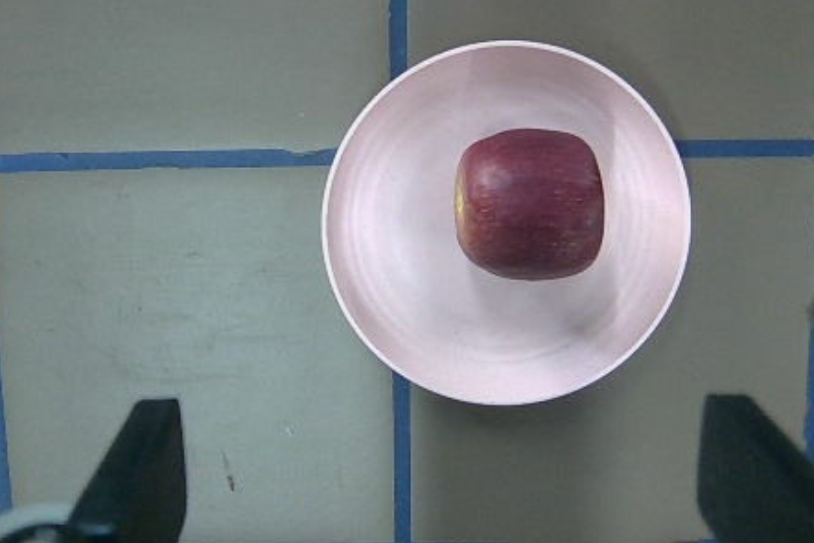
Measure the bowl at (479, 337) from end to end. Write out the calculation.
Real size ~ 19.7 cm
Opposite edges: (323, 222), (689, 222)
Size in the image = 689 - 323 = 366 px
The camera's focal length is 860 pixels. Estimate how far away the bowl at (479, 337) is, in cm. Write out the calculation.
Depth = focal length * real size / size in the image = 860 * 19.7 / 366 = 46.3 cm
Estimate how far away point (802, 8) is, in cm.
47.0
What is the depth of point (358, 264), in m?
0.482
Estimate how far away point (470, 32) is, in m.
0.475
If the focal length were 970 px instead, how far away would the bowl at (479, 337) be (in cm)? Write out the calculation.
Depth = focal length * real size / size in the image = 970 * 19.7 / 366 = 52.2 cm
